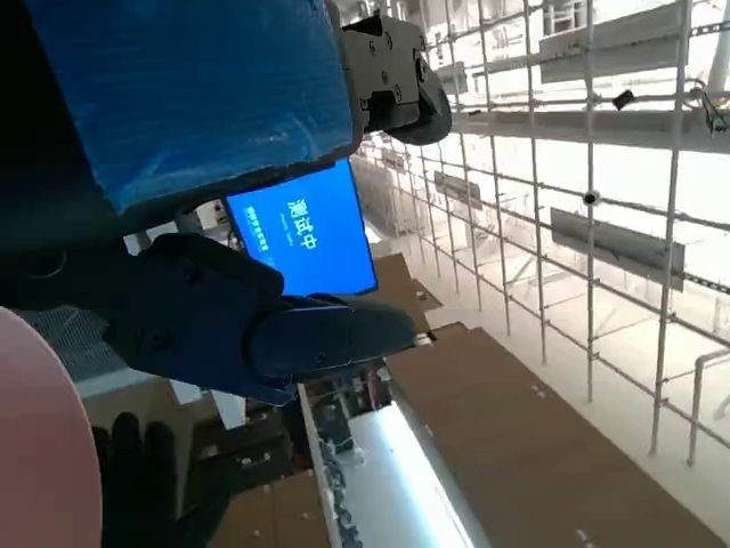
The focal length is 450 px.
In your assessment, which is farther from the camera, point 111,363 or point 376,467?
point 376,467

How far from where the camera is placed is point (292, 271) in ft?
4.531

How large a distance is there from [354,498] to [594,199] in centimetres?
261.0

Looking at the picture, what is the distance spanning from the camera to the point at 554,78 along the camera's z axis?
10.193 ft

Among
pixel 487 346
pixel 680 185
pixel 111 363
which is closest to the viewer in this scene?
pixel 111 363

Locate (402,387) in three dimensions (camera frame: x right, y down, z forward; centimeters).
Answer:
(28.9, 83.1, 336.2)

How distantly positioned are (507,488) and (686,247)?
177.3 centimetres

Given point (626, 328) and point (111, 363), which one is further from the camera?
point (626, 328)

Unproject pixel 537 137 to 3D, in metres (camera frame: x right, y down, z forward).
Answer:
(1.374, -1.098, 3.510)

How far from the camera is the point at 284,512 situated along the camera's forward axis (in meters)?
2.606

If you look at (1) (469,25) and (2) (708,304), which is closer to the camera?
(2) (708,304)

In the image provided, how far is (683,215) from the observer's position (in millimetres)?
2567

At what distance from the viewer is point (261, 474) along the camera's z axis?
2.847 metres

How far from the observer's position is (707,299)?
2633 mm

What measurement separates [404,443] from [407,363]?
0.626 metres

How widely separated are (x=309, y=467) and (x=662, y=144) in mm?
2875

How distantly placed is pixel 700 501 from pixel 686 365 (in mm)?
800

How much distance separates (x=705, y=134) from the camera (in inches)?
89.68

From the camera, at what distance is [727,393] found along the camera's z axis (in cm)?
256.9

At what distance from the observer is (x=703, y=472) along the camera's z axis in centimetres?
252.9

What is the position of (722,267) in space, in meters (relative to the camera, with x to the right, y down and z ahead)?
(2.020, -0.052, 2.492)

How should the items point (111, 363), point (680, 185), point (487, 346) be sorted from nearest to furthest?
1. point (111, 363)
2. point (680, 185)
3. point (487, 346)

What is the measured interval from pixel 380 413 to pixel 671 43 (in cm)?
296.0
